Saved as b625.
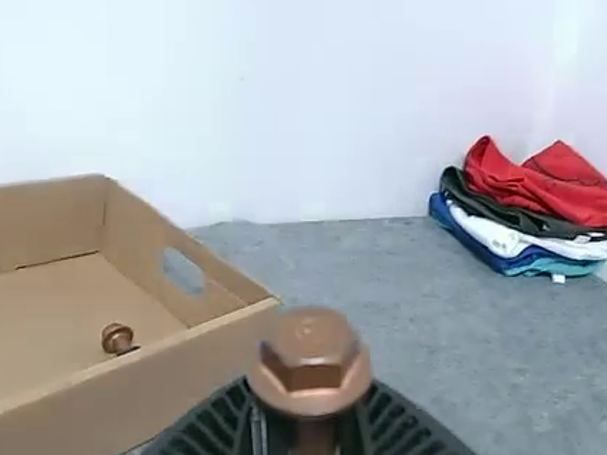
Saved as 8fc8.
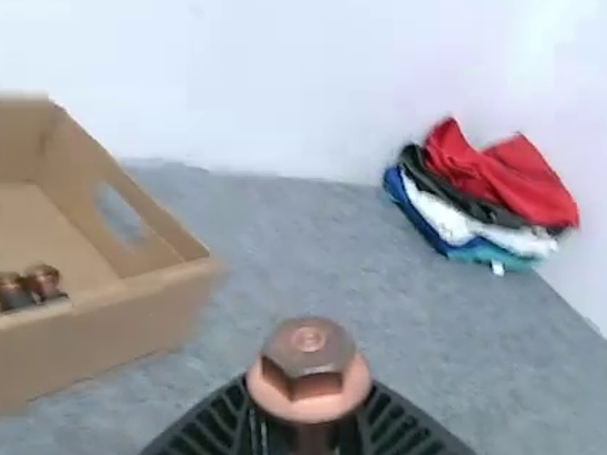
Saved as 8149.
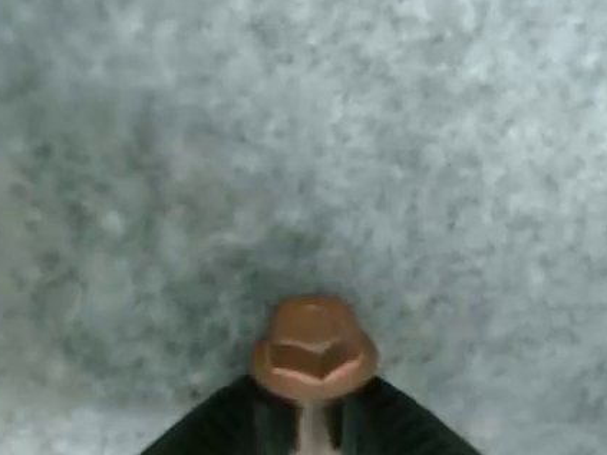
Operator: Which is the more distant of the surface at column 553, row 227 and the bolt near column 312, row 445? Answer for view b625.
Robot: I'd go with the surface at column 553, row 227.
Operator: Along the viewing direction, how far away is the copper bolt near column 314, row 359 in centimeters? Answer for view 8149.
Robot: It's about 10.3 cm away.
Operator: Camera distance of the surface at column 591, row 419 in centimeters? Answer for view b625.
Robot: It's 47.9 cm away.
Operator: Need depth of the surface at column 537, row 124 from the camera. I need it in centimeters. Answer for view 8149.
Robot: The camera is 10.4 cm from the surface at column 537, row 124.
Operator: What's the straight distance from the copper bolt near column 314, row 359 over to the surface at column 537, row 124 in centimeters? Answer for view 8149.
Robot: Approximately 5.2 cm.
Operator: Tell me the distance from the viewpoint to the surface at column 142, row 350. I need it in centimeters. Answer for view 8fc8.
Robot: I'd say 37.6 cm.
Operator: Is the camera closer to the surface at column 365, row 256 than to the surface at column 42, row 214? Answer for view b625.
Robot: nope
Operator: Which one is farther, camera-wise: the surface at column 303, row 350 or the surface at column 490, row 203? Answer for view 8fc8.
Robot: The surface at column 490, row 203 is the more distant one.
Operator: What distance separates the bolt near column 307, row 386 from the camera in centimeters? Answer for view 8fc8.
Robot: It's 11.2 cm away.
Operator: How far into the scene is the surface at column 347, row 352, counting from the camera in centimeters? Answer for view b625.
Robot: It's 11.5 cm away.
